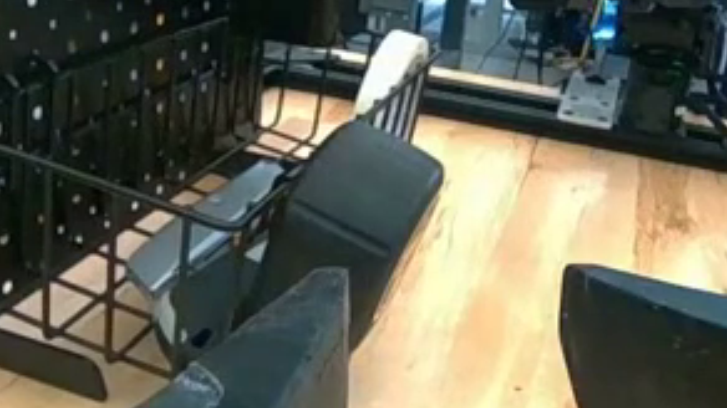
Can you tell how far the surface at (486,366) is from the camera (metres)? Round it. 0.39 metres
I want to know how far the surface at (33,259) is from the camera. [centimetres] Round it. 38 centimetres
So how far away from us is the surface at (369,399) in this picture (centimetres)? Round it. 37 centimetres
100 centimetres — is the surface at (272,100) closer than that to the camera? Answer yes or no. yes
